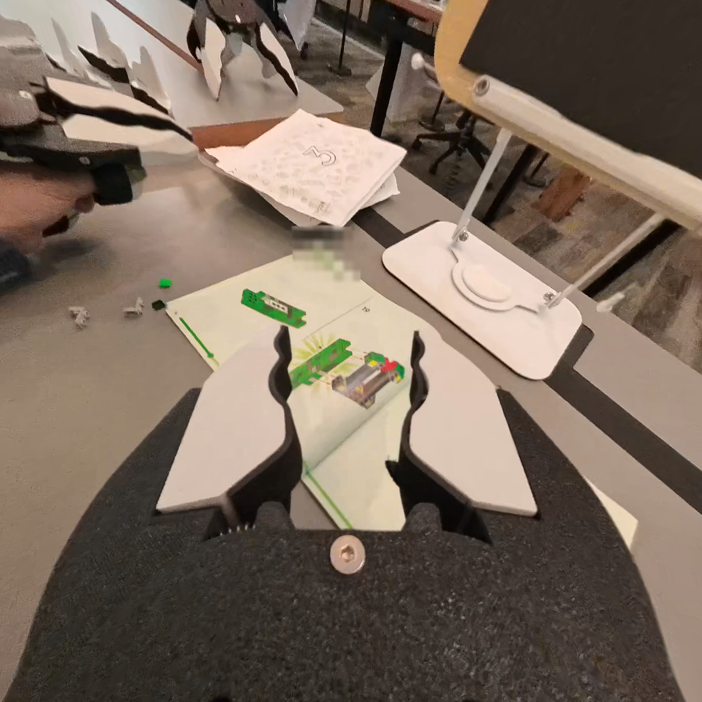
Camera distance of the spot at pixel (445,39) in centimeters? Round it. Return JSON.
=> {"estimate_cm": 26}
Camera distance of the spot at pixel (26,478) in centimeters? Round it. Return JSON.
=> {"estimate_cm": 17}
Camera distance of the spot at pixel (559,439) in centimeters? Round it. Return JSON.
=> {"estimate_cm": 26}
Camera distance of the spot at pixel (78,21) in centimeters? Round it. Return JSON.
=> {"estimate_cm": 51}
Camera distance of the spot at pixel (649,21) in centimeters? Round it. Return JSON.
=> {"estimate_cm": 19}
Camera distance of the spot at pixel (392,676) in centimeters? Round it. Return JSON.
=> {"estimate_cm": 4}
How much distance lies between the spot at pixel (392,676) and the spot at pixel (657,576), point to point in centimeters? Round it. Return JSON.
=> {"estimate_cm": 31}
